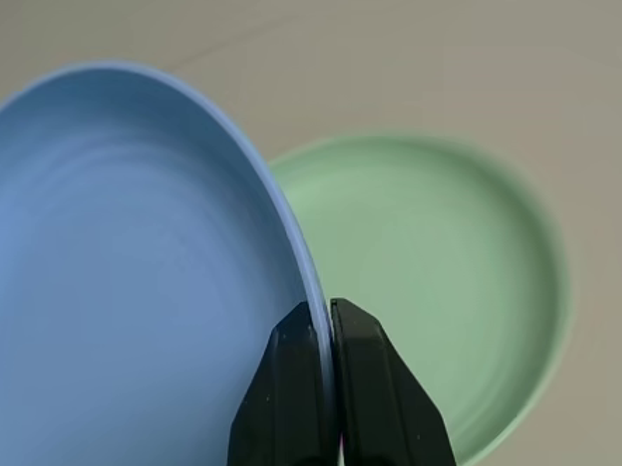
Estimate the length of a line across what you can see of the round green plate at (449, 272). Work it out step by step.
True size ≈ 15.8 cm
Opposite edges: (346, 138), (540, 391)
Apparent size = sqrt((540 - 346)^2 + (391 - 138)^2) = 319 px
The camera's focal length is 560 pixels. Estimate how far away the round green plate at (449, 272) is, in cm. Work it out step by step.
Distance = focal length * true size / apparent size = 560 * 15.8 / 319 = 27.7 cm
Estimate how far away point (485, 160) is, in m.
0.264
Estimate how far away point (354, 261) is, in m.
0.275
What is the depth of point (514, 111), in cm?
29.8
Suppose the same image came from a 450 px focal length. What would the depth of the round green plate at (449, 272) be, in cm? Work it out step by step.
Distance = focal length * true size / apparent size = 450 * 15.8 / 319 = 22.3 cm
